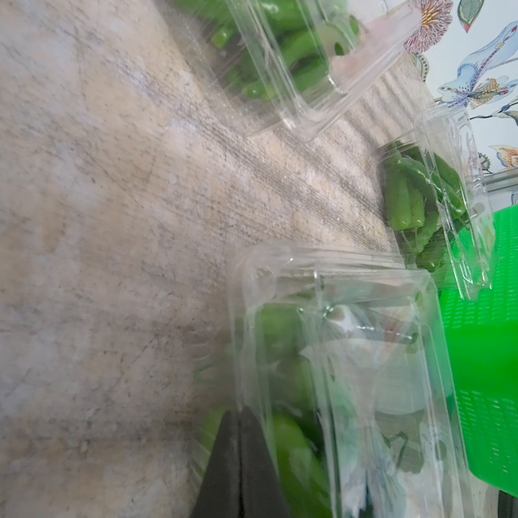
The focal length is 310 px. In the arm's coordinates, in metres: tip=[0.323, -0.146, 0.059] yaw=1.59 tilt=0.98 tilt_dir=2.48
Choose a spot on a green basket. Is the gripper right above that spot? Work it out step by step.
Green basket: at (504, 333)
Spot straight below the gripper: (159, 403)
Error right in the image ≈ 0.305 m
Error up in the image ≈ 0.026 m
Image right, in the arm's axes = (cos(yaw), sin(yaw)) = (cos(1.59), sin(1.59)) = (-0.019, 1.000)
Image up, in the arm's axes = (-sin(yaw), cos(yaw)) = (-1.000, -0.019)
Move = error right · image right + error up · image up = 0.305 · (-0.019, 1.000) + 0.026 · (-1.000, -0.019) = (-0.032, 0.305) m
Target = tip + move = (0.323, -0.146) + (-0.032, 0.305) = (0.291, 0.159) m
Distance to move = √((-0.032)² + 0.305²) = 0.307 m
Lined up (within 0.02 m)? 0.307 ≥ 0.02, so no
